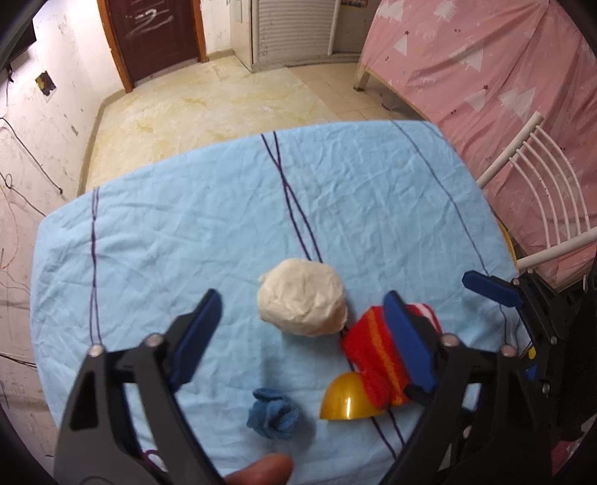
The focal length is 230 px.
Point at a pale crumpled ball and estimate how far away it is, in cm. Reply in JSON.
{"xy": [303, 303], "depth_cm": 12.0}
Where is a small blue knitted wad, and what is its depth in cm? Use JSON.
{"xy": [274, 414], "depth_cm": 10.0}
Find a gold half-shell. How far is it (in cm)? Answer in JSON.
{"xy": [345, 399], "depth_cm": 10.7}
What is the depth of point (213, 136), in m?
1.218
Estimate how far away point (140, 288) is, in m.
0.149
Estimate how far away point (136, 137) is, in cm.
120.0
